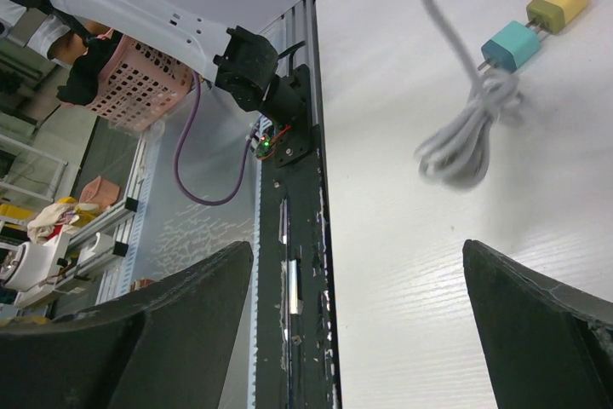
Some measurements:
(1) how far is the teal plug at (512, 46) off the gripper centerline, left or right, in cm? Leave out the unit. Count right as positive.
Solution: 16.4
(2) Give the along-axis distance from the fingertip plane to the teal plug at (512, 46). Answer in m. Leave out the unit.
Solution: 0.292
